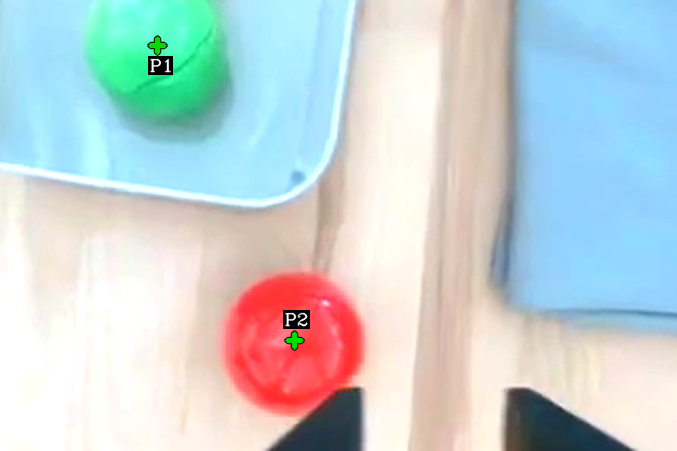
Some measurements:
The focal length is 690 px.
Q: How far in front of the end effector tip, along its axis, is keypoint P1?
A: 15.0 centimeters
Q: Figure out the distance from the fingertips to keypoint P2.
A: 14.3 centimeters
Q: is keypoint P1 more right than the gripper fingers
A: no
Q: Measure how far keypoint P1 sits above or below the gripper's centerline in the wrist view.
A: up 6.0 centimeters
